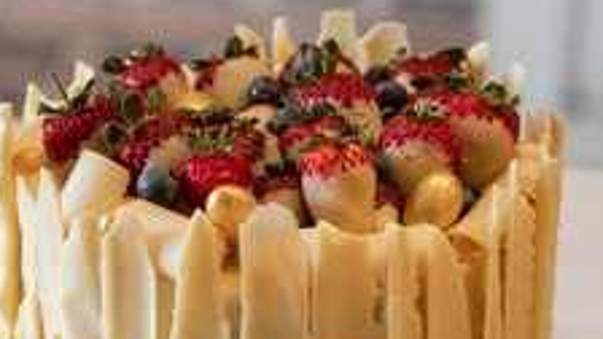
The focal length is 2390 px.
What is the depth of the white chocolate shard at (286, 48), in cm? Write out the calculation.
Edges: (281, 16), (281, 72)
True span ≈ 3.3 cm
Apparent span = 72 - 16 = 56 px
Distance from the camera = focal length * true span / apparent span = 2390 * 3.3 / 56 = 140.8 cm
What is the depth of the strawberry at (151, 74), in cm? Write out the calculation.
Edges: (102, 69), (187, 82)
True span ≈ 4.7 cm
Apparent span = sqrt((187 - 102)^2 + (82 - 69)^2) = 86 px
Distance from the camera = focal length * true span / apparent span = 2390 * 4.7 / 86 = 130.6 cm
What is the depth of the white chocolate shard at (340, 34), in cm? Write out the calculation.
Edges: (353, 10), (353, 64)
True span ≈ 3.2 cm
Apparent span = 64 - 10 = 54 px
Distance from the camera = focal length * true span / apparent span = 2390 * 3.2 / 54 = 141.6 cm
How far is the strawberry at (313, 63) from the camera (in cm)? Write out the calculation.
Edges: (279, 76), (345, 54)
True span ≈ 3.8 cm
Apparent span = sqrt((345 - 279)^2 + (76 - 54)^2) = 70 px
Distance from the camera = focal length * true span / apparent span = 2390 * 3.8 / 70 = 129.7 cm
